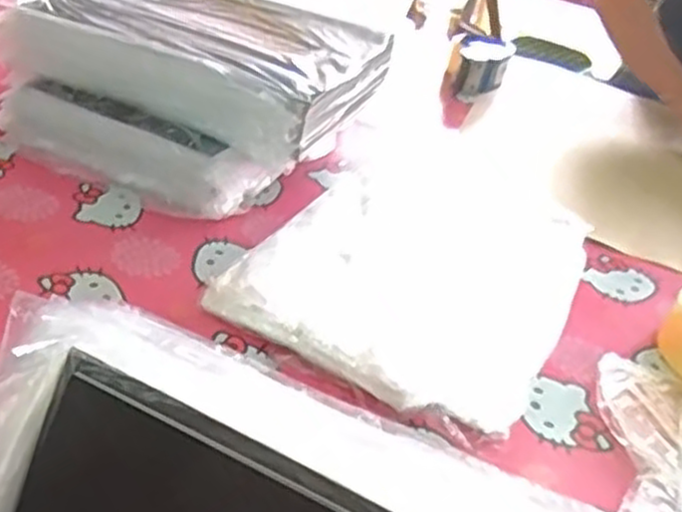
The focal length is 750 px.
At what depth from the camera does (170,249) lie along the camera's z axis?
0.73 m

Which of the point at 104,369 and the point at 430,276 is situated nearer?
the point at 104,369

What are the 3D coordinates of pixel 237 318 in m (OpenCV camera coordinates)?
(-0.089, 0.053, 0.634)

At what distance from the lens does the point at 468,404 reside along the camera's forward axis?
0.62 metres

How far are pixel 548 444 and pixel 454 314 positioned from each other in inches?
5.57

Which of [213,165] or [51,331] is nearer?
[51,331]

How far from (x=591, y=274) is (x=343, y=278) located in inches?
11.51

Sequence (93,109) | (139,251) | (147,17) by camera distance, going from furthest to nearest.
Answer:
1. (147,17)
2. (93,109)
3. (139,251)

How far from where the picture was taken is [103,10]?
0.86m

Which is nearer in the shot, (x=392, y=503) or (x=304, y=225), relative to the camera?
(x=392, y=503)

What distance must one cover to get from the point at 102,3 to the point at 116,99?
16.6 centimetres

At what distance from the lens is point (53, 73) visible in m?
0.80

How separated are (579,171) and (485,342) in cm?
53.3

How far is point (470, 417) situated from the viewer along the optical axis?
0.61 meters

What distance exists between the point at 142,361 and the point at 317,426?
0.321 ft

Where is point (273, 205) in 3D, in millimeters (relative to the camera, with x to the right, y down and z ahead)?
(-75, -55, 818)

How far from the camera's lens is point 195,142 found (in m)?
0.77

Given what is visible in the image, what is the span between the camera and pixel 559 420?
0.65 metres

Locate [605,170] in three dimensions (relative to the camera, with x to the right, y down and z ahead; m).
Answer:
(0.377, -0.123, 1.149)

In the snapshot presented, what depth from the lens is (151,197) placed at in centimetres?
76.9

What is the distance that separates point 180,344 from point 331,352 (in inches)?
8.52

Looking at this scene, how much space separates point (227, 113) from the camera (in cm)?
76.3

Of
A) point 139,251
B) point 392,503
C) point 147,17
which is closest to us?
point 392,503
